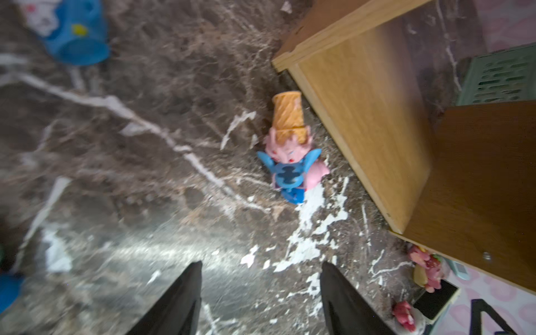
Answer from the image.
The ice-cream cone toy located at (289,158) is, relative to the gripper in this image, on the right.
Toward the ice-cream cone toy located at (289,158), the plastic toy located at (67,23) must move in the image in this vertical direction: down.
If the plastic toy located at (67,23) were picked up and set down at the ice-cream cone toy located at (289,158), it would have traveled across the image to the right.
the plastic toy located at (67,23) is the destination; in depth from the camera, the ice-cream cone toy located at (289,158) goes closer
